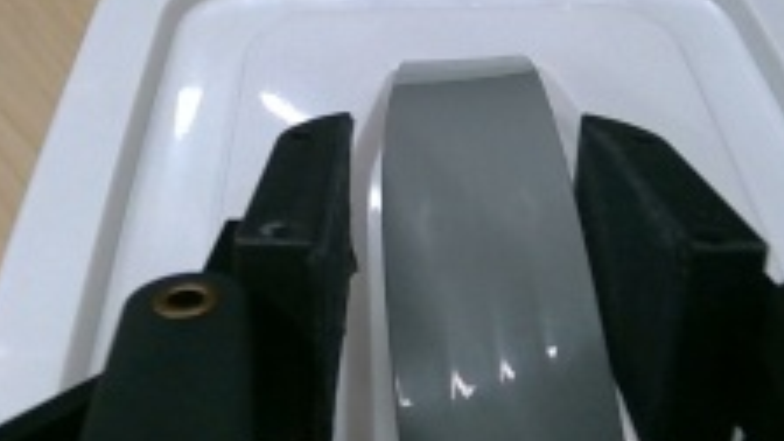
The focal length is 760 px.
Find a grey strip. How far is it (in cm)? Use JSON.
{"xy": [509, 407], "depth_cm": 7.7}
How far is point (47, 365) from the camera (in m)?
0.101
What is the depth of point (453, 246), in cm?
8.8
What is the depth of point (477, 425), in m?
0.076
